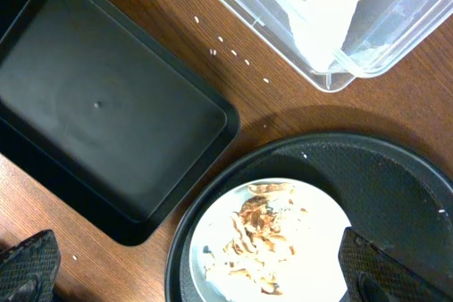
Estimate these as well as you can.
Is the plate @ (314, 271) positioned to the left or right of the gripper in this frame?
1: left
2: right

2

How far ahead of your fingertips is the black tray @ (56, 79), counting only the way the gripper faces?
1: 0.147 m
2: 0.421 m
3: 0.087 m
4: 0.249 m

4

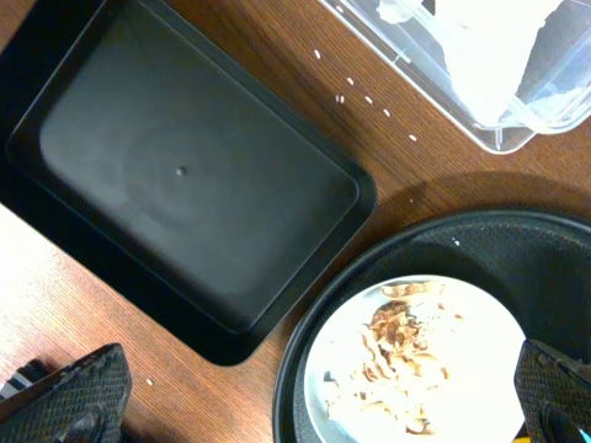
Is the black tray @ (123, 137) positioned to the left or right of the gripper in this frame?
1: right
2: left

2

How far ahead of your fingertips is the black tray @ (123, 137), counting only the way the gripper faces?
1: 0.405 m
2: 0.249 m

2

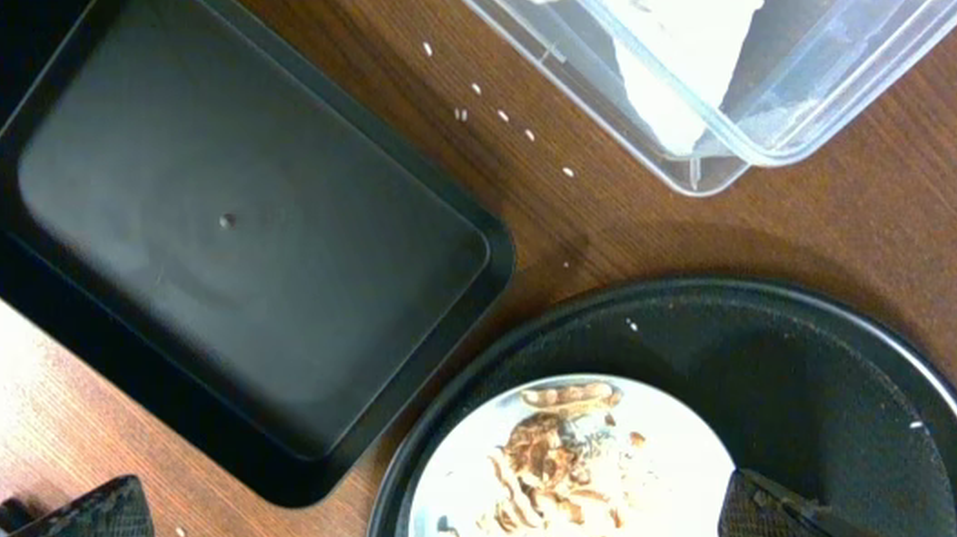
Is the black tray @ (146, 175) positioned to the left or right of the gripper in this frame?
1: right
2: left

2

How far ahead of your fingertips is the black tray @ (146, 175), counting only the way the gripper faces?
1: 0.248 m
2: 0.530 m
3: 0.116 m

1

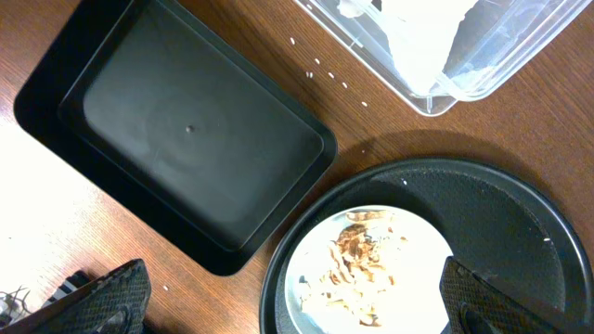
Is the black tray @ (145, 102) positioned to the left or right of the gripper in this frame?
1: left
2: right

1

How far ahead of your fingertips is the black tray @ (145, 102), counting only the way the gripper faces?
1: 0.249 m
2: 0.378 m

1

